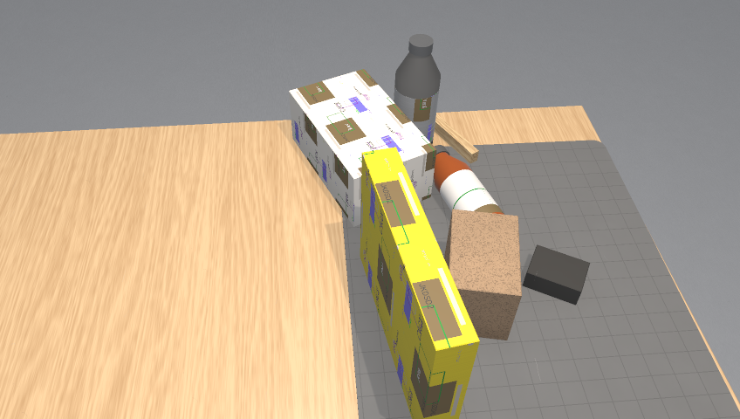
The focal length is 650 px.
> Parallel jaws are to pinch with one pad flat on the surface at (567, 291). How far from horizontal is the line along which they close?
1 deg
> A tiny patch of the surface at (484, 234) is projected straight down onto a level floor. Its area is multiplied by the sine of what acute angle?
90 deg
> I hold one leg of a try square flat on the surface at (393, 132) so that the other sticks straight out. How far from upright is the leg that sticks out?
0 deg
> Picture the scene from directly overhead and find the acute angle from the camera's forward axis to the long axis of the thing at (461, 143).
35 deg
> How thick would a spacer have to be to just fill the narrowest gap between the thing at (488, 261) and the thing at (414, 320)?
2 cm
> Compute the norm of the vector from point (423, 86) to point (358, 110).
9 cm
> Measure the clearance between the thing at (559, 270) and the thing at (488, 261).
2 cm
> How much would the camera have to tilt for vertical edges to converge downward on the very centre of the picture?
43 deg
